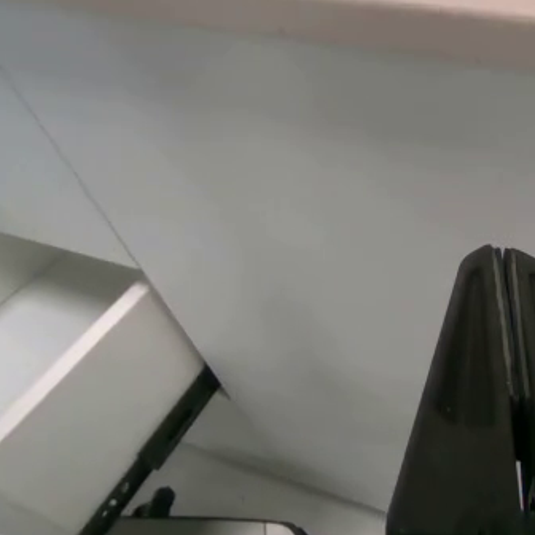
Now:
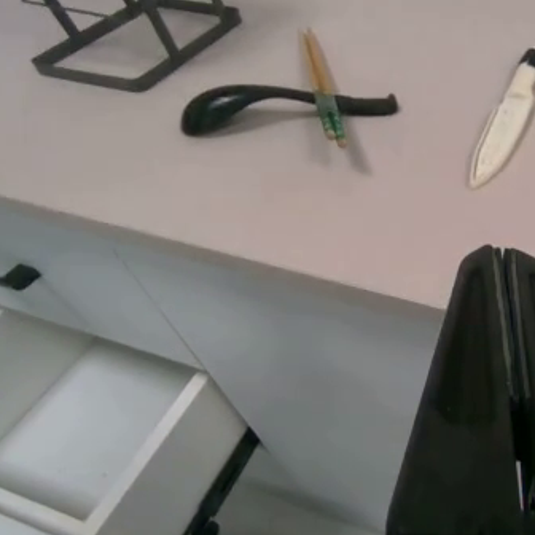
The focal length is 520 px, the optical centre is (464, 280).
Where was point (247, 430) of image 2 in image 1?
[204, 369]
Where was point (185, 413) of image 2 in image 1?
[113, 326]
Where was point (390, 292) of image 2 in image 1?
out of view
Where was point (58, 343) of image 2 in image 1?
out of view
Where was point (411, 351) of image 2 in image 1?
[379, 163]
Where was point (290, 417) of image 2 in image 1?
[246, 337]
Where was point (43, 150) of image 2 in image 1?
out of view
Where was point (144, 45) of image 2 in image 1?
out of view
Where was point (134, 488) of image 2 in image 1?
[38, 411]
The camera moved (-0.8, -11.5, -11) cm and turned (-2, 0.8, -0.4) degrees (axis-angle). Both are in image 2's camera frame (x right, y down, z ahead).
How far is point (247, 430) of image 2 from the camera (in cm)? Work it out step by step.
Same point in image 1: (204, 369)
Lens distortion: small
With the camera's turn undone = (204, 369) rotated by (2, -0.8, 0.4) degrees = (196, 349)
Shift in y = 349 - 430 = -81 px
Pixels from centre = 349 - 280 = 69 px
Depth = (focal length * move down - pixels from centre * move ahead) / shift = (520 * (-11.5) - 69 * (-11)) / (-81) = (-5980 - (-759)) / (-81) = -5221 / (-81) = 64.5 cm
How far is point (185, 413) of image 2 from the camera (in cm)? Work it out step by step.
Same point in image 1: (113, 326)
Lens distortion: small
With the camera's turn undone = (113, 326) rotated by (2, -0.8, 0.4) degrees = (103, 306)
Shift in y = 306 - 413 = -107 px
Pixels from centre = 306 - 280 = 26 px
Depth = (focal length * move down - pixels from centre * move ahead) / shift = (520 * (-11.5) - 26 * (-11)) / (-107) = (-5980 - (-286)) / (-107) = -5694 / (-107) = 53.2 cm
